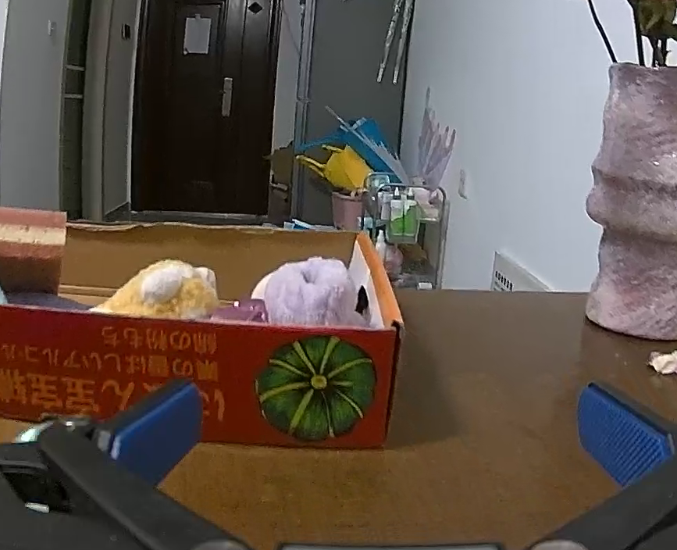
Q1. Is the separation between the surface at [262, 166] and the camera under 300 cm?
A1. nope

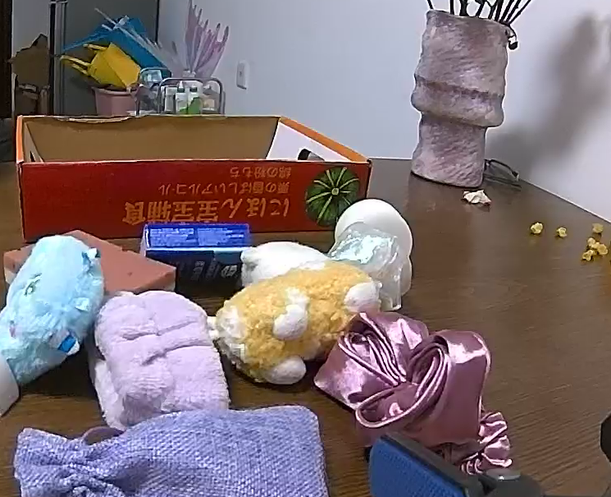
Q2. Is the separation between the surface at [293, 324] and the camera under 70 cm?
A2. yep

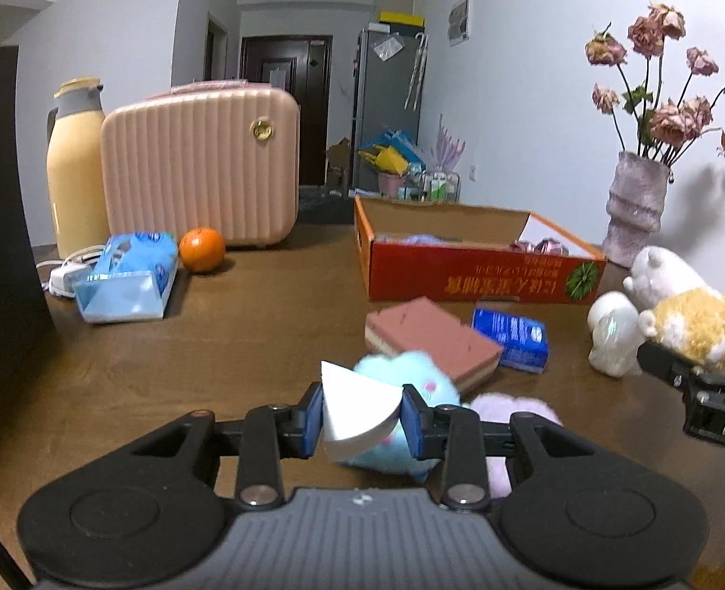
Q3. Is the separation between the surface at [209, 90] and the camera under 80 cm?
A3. yep

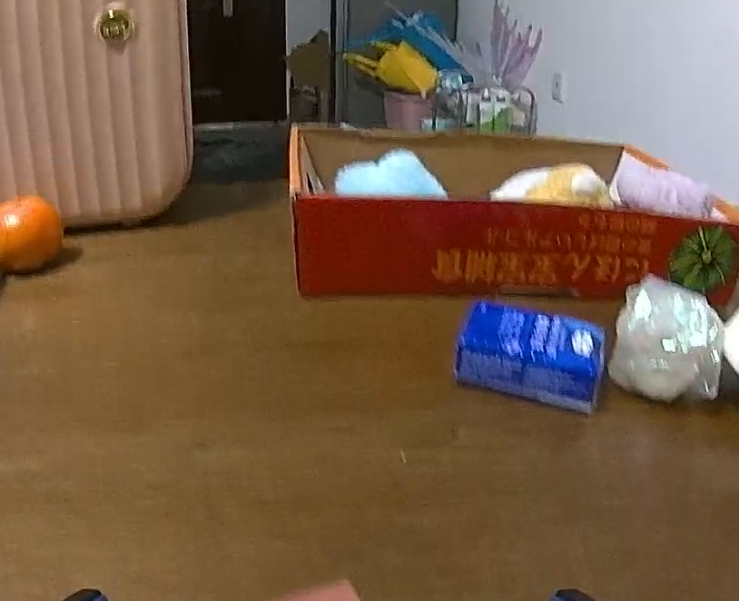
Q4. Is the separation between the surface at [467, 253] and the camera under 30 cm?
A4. nope

